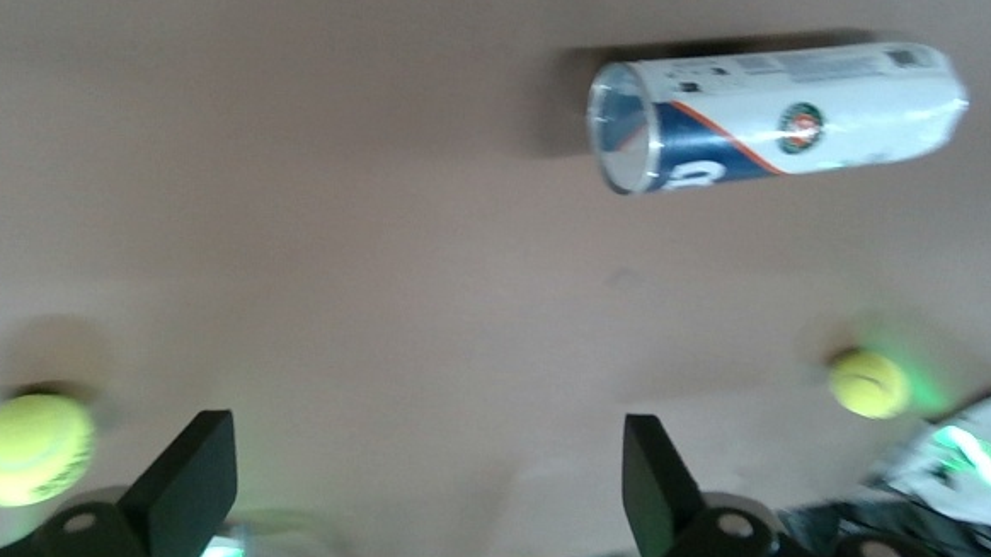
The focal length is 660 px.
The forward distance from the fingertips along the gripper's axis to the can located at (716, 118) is 19 cm.
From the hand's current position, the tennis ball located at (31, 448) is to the left.
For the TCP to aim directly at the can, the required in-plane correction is 14 cm right and 9 cm up.
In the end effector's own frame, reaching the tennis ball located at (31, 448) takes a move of 26 cm left, 11 cm down and 23 cm forward.
